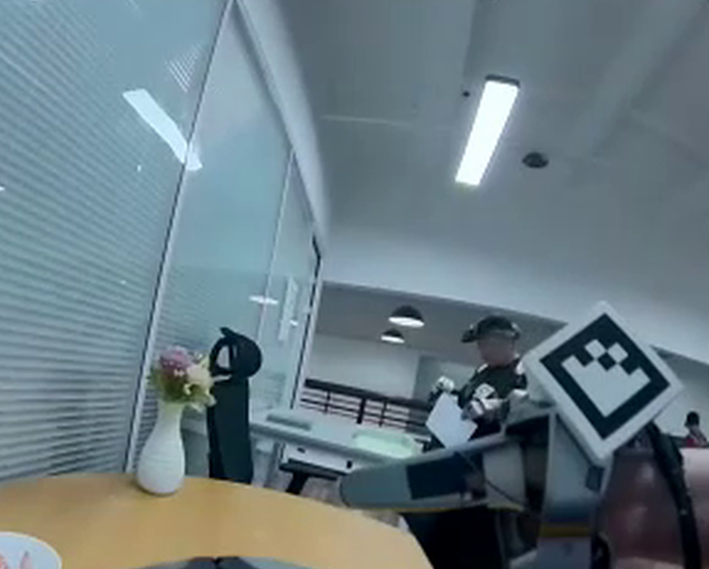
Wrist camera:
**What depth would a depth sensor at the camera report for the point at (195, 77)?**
approximately 109.0cm

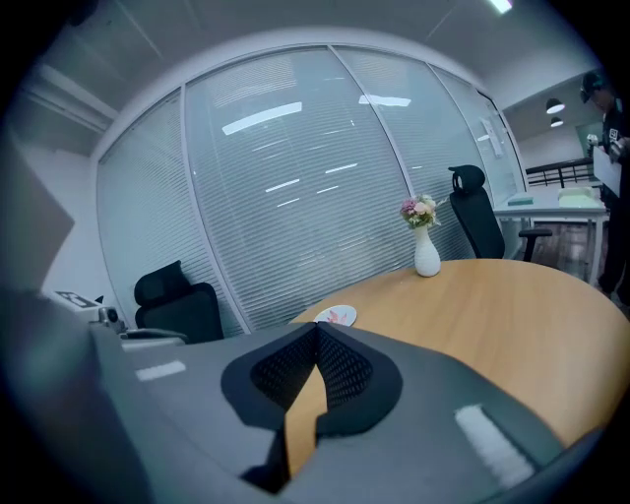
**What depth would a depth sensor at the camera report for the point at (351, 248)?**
approximately 73.6cm

